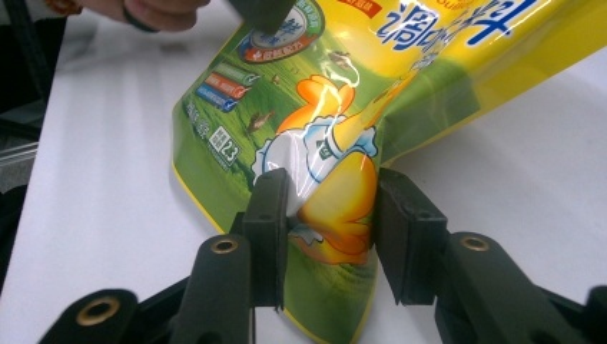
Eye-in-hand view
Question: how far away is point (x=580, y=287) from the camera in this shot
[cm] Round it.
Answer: Looks like 11 cm.

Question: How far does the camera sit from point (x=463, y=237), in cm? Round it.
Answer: The camera is 7 cm from point (x=463, y=237).

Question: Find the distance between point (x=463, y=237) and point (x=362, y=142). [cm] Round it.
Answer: Just about 3 cm.

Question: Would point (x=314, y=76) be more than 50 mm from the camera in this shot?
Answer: yes

